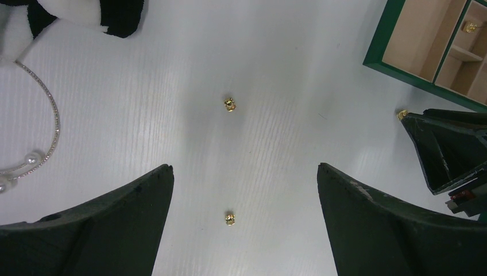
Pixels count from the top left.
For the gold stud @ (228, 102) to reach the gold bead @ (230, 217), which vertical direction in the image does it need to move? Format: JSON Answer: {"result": "down"}
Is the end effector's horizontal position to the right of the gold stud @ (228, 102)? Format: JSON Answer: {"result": true}
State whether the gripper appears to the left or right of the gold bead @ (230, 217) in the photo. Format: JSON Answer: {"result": "right"}
